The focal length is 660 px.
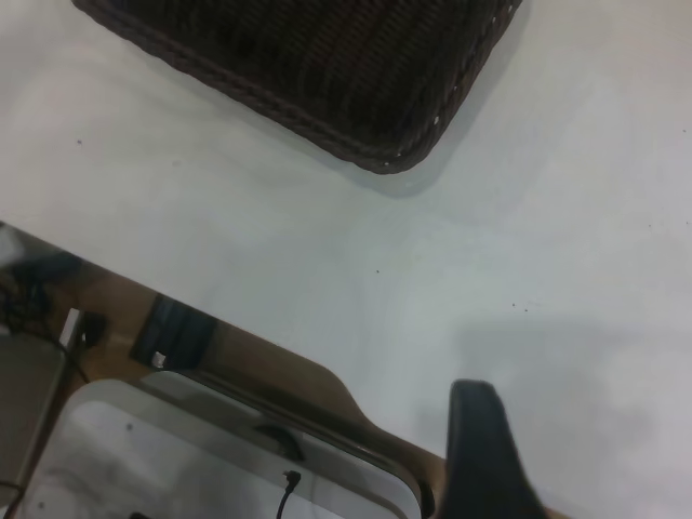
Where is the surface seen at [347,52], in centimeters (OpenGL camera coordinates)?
(0.6, 16.5, -51.2)

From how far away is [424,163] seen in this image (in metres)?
0.52

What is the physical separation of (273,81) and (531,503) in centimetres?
47.2

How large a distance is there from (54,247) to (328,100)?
0.869ft

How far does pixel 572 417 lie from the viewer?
1.603 ft

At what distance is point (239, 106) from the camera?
54.6 centimetres

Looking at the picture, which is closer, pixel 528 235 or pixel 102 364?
pixel 528 235

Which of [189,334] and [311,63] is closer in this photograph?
[311,63]

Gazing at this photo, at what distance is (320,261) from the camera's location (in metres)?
0.53

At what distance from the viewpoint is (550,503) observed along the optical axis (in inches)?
19.12

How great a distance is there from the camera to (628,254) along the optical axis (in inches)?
19.40

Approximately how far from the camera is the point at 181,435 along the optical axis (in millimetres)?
852

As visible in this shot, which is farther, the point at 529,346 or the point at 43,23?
the point at 43,23

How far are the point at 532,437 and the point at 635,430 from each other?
2.85 inches

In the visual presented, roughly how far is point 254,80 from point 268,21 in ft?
0.36

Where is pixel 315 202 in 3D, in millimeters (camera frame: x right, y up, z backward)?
(-20, 51, -531)

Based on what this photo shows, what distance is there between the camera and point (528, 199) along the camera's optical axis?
50.7cm
